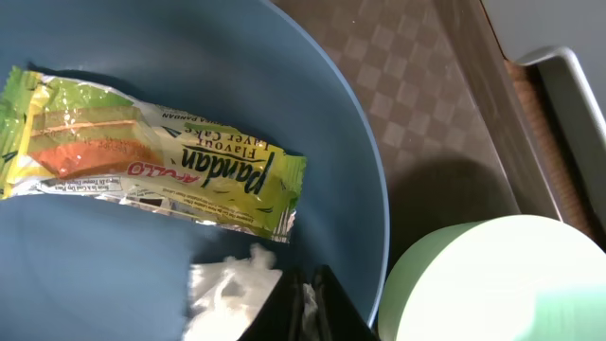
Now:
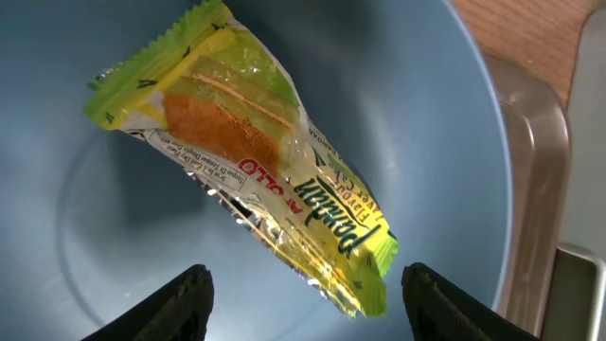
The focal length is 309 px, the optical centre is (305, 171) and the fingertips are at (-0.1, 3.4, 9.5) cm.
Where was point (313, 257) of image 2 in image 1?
[214, 210]
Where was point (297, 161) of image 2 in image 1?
[161, 143]
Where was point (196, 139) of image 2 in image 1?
[84, 171]
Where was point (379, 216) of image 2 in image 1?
[265, 145]
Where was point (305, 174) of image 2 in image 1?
[176, 149]
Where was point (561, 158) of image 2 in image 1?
out of view
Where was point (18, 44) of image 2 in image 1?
out of view
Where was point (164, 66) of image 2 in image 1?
[14, 137]
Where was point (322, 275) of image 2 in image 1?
[233, 219]
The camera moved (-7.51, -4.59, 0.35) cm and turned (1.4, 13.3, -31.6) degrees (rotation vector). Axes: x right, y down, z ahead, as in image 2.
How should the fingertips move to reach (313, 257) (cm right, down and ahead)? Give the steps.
In image 1: (214, 210)
Lens distortion: small
Without the rotation = (214, 210) rotated by (-1.4, -13.3, 31.6) degrees = (122, 142)
Disparity in x = 122 − 313 = -191 px
Pixels from centre = 122 − 305 = -183 px
Depth = (focal length × move right − pixels from centre × move ahead) / disparity = (309 × (-7.51) − (-183) × 0.35) / (-191) = (-2320.59 − (-64.05)) / (-191) = -2256.54 / (-191) = 11.8 cm
Right of the camera = (x − centre x) × depth / focal length = (313 − 305) × 11.8 / 309 = 0.3 cm
Down from the camera = (y − centre y) × depth / focal length = (257 − 171) × 11.8 / 309 = 3.3 cm
Offset = (right, down, depth) − fingertips = (0.3, 3.3, 11.8) − (-0.1, 3.4, 9.5) = (0.4, -0.1, 2.3) cm
Between the fingers? no
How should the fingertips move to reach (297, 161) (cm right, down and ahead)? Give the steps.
In image 1: (161, 143)
Lens distortion: small
Without the rotation = (161, 143) rotated by (-1.4, -13.3, 31.6) degrees = (108, 45)
Disparity in x = 108 − 297 = -189 px
Pixels from centre = 108 − 305 = -197 px
Depth = (focal length × move right − pixels from centre × move ahead) / disparity = (309 × (-7.51) − (-197) × 0.35) / (-189) = (-2320.59 − (-68.95)) / (-189) = -2251.64 / (-189) = 11.9 cm
Right of the camera = (x − centre x) × depth / focal length = (297 − 305) × 11.9 / 309 = -0.3 cm
Down from the camera = (y − centre y) × depth / focal length = (161 − 171) × 11.9 / 309 = -0.4 cm
Offset = (right, down, depth) − fingertips = (-0.3, -0.4, 11.9) − (-0.1, 3.4, 9.5) = (-0.2, -3.8, 2.4) cm
Between the fingers? no
